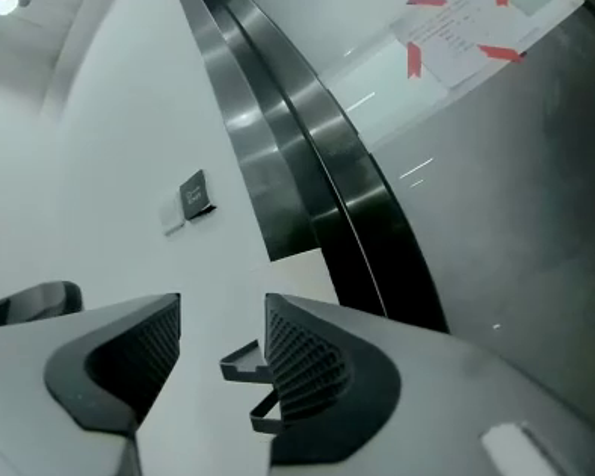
### Depth estimate for the dark holder at pixel (246, 367), please.
roughly 9.0 in

### I want to know how far point (53, 121) is from the dark holder at pixel (246, 367).
roughly 172.4 in

### How far back from the lens is point (283, 24)?
roughly 21.6 in

